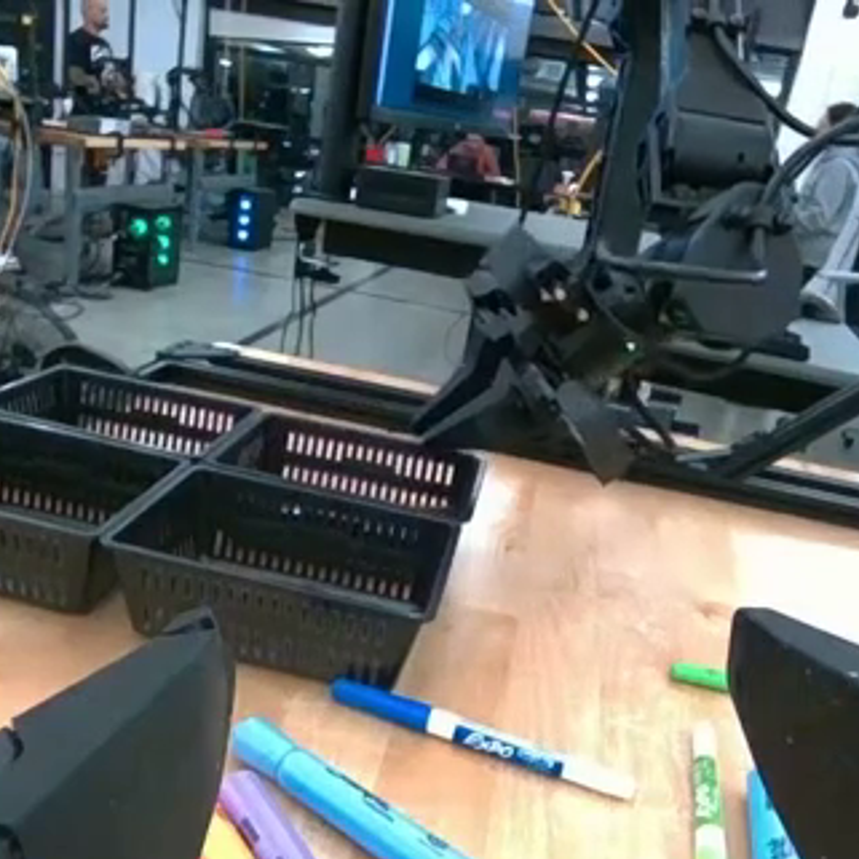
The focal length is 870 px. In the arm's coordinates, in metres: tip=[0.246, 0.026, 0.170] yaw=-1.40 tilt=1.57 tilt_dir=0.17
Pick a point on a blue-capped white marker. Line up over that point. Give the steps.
Blue-capped white marker: pixel (474, 742)
Going straight down, the gripper lands: below the picture
Error right in the picture ~ 0.050 m
Error up in the picture ~ 0.216 m
Picture right, in the arm's axes = (cos(yaw), sin(yaw)) = (cos(-1.40), sin(-1.40)) = (0.170, -0.985)
Picture up, in the arm's axes = (-sin(yaw), cos(yaw)) = (0.985, 0.170)
Move = error right * picture right + error up * picture up = 0.050 * (0.170, -0.985) + 0.216 * (0.985, 0.170) = (0.221, -0.013) m
Target = tip + move = (0.246, 0.026) + (0.221, -0.013) = (0.467, 0.013) m
Length of the move = sqrt(0.221**2 + (-0.013)**2) = 0.221 m
Lined up before moving (within 0.02 m)? 0.221 >= 0.02, so no
